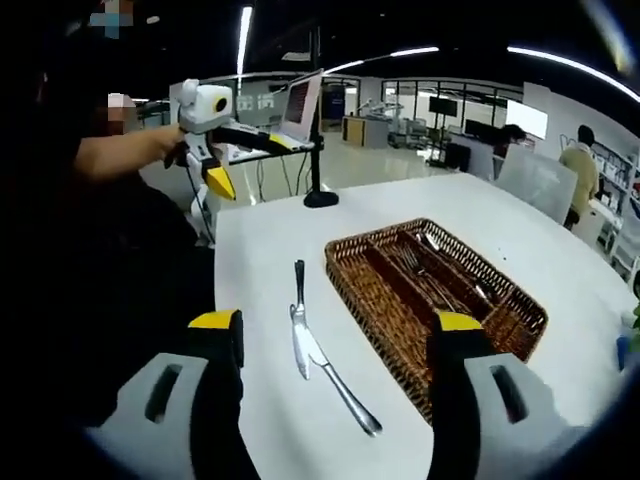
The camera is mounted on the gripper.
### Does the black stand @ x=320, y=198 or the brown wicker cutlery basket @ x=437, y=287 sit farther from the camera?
Of the black stand @ x=320, y=198 and the brown wicker cutlery basket @ x=437, y=287, the one farther from the camera is the black stand.

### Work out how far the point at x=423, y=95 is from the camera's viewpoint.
The point at x=423, y=95 appears at a camera distance of 4.827m.

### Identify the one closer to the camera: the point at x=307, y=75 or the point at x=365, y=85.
Of the two, the point at x=307, y=75 and the point at x=365, y=85, the one nearest the camera is the point at x=307, y=75.

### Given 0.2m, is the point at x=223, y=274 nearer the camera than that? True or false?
False.

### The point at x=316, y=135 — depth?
The point at x=316, y=135 has a depth from the camera of 0.786m.

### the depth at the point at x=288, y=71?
The scene depth at the point at x=288, y=71 is 5.176m.

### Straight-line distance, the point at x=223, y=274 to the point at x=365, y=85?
The direct distance between the point at x=223, y=274 and the point at x=365, y=85 works out to 6.886m.

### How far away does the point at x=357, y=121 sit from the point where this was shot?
The z-distance from the camera to the point at x=357, y=121 is 4.913m.

